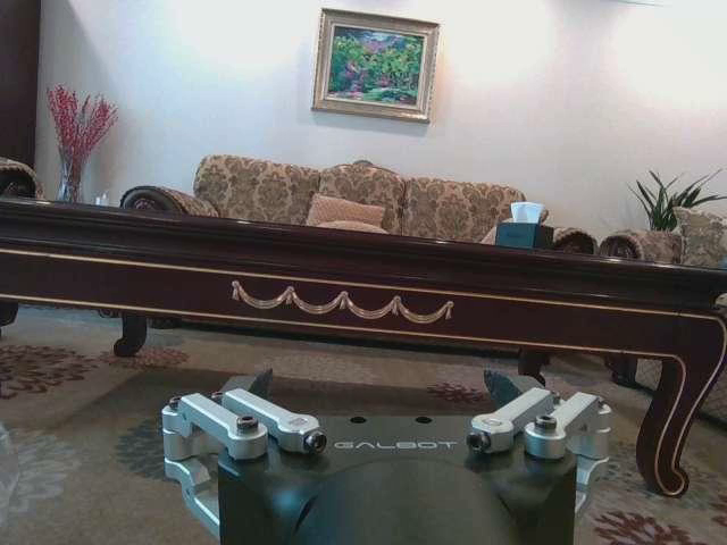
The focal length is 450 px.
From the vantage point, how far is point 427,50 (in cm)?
297.4

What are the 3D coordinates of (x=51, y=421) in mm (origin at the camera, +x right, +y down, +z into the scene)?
(-728, 348, 1052)

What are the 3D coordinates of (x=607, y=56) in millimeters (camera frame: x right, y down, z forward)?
(1720, -1516, 3037)

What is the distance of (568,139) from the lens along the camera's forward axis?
10.039ft

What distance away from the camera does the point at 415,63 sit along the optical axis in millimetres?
2982

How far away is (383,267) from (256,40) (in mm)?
2665

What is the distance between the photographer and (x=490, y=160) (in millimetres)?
3052

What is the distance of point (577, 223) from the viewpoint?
3.077 metres

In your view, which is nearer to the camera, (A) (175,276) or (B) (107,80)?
(A) (175,276)

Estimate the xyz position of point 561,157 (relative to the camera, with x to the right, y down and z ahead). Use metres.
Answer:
(1.414, -0.823, 3.066)

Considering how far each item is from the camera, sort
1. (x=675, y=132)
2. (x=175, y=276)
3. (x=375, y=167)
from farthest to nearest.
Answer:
(x=675, y=132) → (x=375, y=167) → (x=175, y=276)

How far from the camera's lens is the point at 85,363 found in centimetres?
149.2

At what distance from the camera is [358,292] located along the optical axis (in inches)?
36.14

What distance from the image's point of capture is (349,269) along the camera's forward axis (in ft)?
2.986

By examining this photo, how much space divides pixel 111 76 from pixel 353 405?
111.78 inches

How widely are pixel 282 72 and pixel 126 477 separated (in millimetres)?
2750

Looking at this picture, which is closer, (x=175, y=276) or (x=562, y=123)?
(x=175, y=276)

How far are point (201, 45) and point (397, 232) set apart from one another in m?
1.811

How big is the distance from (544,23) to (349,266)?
300.1cm

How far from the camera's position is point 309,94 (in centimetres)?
298.5

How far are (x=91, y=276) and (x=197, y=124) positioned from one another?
236.9 centimetres

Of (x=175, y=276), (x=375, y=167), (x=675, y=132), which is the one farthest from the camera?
(x=675, y=132)
